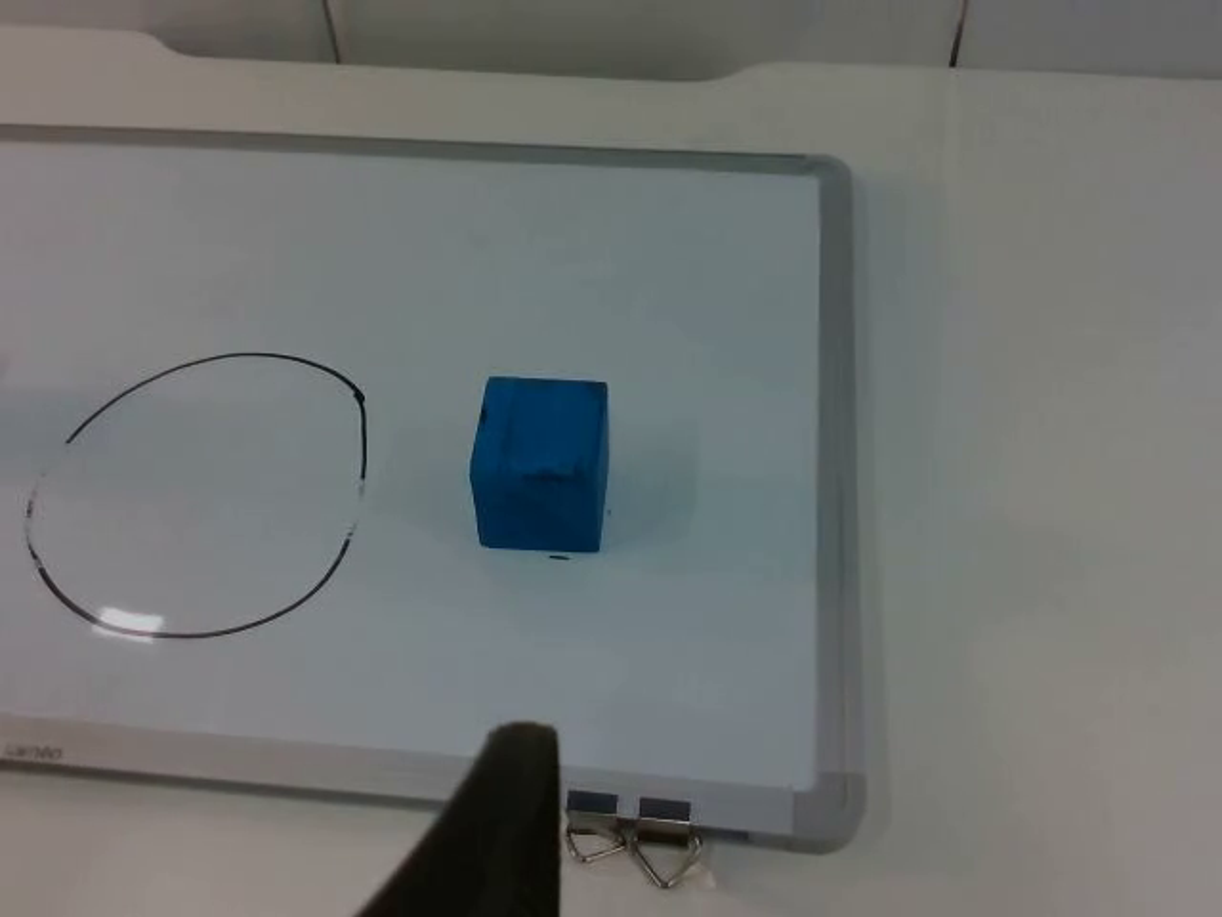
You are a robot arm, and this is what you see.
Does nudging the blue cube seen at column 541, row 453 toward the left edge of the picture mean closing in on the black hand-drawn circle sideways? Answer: Yes.
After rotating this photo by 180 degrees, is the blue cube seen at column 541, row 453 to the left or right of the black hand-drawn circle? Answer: Left.
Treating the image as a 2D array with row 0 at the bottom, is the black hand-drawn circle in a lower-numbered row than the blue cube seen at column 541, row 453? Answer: Yes.
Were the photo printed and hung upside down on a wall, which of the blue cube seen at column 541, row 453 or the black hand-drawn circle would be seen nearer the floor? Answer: The blue cube.
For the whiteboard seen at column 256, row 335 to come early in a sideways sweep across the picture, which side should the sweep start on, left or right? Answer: Left.
